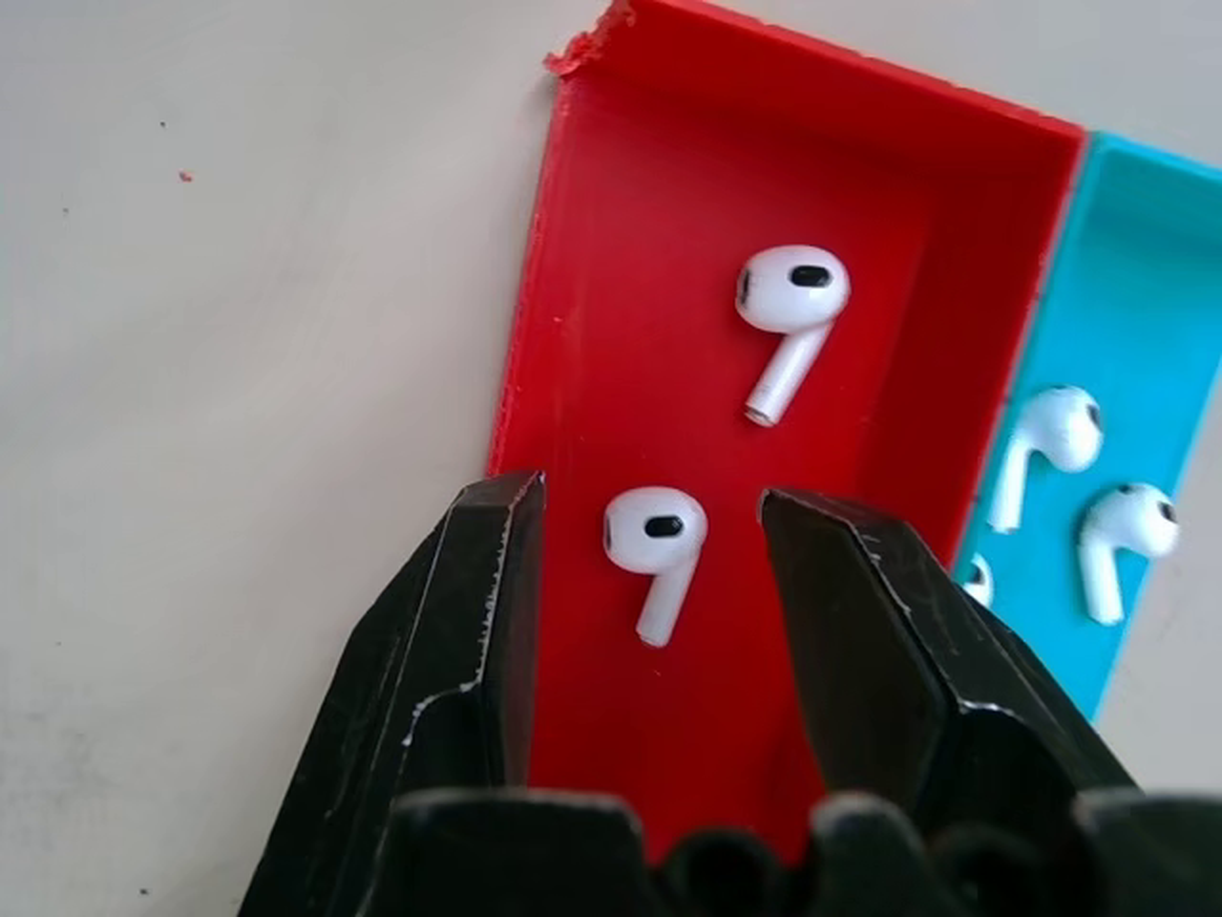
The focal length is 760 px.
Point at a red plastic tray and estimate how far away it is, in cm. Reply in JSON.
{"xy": [715, 138], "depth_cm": 12.5}
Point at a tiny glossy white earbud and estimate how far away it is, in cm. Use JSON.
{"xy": [1131, 516], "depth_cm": 15.1}
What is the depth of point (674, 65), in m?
0.11
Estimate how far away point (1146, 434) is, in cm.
15.3
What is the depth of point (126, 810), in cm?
13.9
